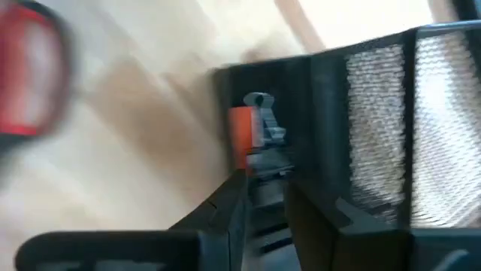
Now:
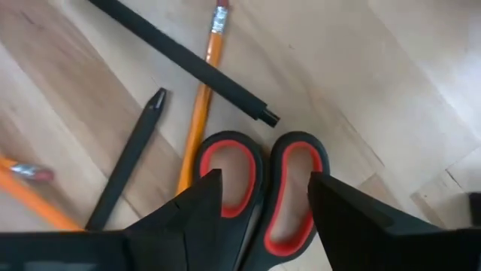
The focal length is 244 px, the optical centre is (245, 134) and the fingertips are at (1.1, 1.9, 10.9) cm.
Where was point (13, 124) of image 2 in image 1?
out of view
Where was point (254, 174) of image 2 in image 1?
out of view
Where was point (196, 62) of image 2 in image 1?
out of view
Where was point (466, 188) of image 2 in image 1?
[209, 64]
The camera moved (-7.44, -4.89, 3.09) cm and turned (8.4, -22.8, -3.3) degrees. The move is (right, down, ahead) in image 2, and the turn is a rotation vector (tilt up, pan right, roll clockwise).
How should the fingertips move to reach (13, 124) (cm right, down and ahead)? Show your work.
In image 1: out of view, so can't triangulate
Estimated depth ≈ 14.5 cm
Right of the camera ≈ -14.0 cm
Down from the camera ≈ -0.6 cm
From the fingertips = (right, down, depth) - fingertips = (-14.0, -0.6, 14.5) - (1.1, 1.9, 10.9) = (-15.1, -2.5, 3.6) cm
Between the fingers? no
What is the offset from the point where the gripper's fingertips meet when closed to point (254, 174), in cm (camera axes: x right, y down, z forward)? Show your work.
In image 1: out of view, so can't triangulate
Estimated depth ≈ 12.9 cm
Right of the camera = (x - centre x) * depth / focal length = (254 - 245) * 12.9 / 244 = 0.5 cm
Down from the camera = (y - centre y) * depth / focal length = (174 - 134) * 12.9 / 244 = 2.1 cm
From the fingertips = (right, down, depth) - fingertips = (0.5, 2.1, 12.9) - (1.1, 1.9, 10.9) = (-0.6, 0.2, 2.0) cm
Between the fingers? no
